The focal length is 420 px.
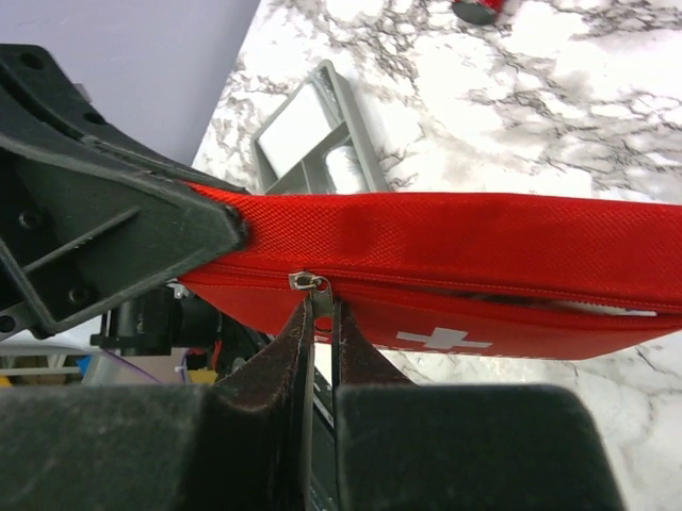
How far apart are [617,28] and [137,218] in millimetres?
330

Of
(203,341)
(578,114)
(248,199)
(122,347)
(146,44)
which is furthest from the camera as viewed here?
(146,44)

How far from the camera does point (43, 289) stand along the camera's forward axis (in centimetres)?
13.9

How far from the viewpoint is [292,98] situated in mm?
465

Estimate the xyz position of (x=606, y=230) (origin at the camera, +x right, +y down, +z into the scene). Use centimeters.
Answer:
(7.0, -0.7, 11.0)

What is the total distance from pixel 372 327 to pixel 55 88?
14.6cm

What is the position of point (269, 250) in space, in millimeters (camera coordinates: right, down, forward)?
(-23, -2, 127)

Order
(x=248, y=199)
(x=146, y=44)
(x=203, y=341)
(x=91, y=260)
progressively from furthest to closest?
1. (x=146, y=44)
2. (x=203, y=341)
3. (x=91, y=260)
4. (x=248, y=199)

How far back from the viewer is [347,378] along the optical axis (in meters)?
0.08

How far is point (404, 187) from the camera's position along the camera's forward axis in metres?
0.39

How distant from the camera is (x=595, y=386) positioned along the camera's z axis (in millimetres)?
262

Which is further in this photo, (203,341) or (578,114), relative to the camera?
(203,341)

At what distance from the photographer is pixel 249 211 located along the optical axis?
0.401 feet

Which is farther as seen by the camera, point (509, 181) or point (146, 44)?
point (146, 44)

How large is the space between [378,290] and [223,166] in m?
0.54

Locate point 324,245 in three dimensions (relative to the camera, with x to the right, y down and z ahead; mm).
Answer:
(-6, -4, 124)

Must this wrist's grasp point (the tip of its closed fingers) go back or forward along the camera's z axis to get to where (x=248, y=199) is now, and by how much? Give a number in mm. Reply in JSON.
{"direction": "back", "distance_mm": 28}

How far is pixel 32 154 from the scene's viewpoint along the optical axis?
0.12 meters

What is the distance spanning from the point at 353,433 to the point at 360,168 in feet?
1.23

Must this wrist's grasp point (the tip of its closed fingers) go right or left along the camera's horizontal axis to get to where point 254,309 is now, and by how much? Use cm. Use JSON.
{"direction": "left", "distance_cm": 2.8}

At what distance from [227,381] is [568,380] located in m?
0.26

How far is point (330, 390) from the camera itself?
0.07 meters

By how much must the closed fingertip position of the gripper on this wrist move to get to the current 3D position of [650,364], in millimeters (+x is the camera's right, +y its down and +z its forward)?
(188, 44, 96)

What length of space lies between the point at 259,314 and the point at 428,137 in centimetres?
27.2

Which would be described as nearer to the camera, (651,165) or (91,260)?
(91,260)

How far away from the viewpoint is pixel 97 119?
0.15m

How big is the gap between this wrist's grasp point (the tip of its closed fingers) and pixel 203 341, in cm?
42.2
